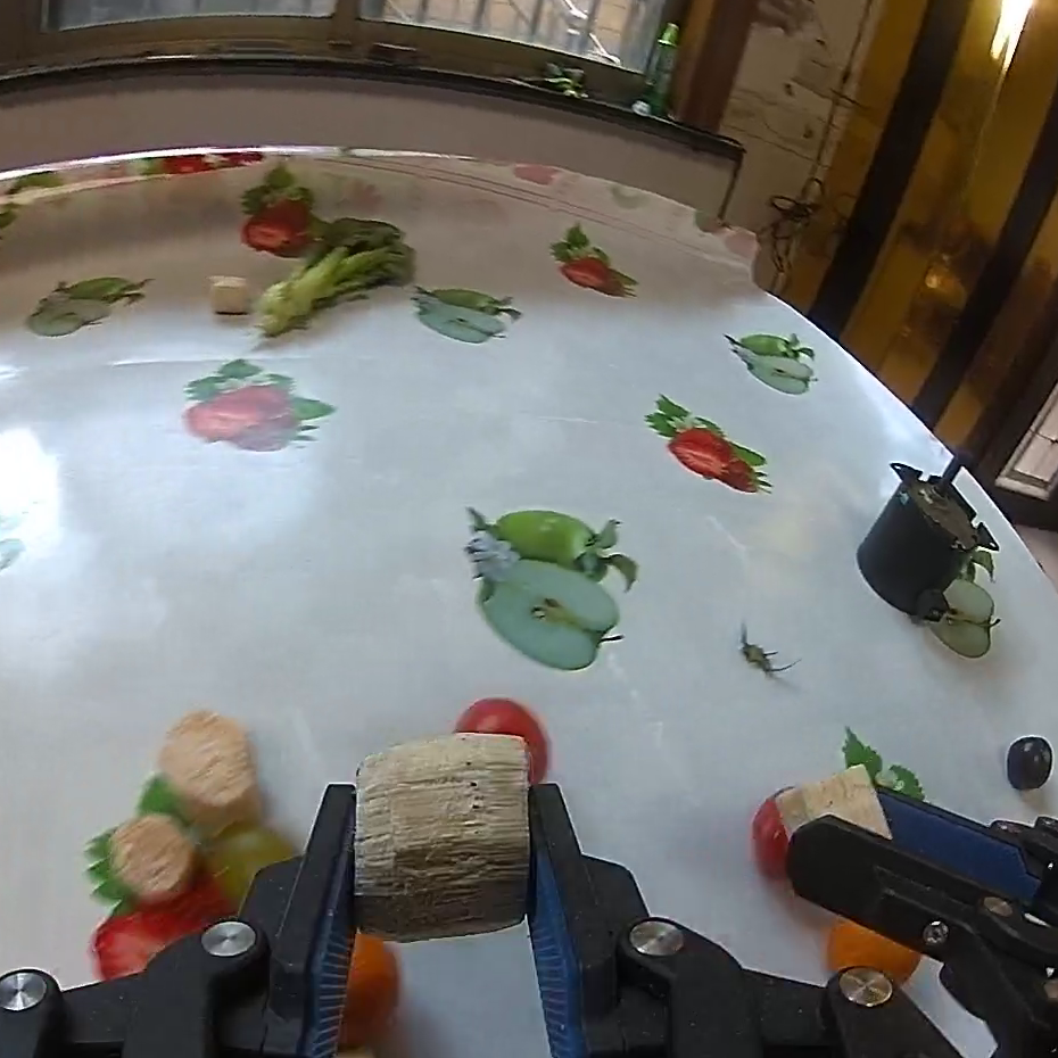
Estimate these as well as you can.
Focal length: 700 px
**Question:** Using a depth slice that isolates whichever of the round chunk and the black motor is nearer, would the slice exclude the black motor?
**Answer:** Yes

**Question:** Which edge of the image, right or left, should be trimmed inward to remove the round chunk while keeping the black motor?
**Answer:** Left

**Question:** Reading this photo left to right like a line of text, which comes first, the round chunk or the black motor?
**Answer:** The round chunk

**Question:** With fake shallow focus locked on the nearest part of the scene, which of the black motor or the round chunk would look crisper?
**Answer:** The round chunk

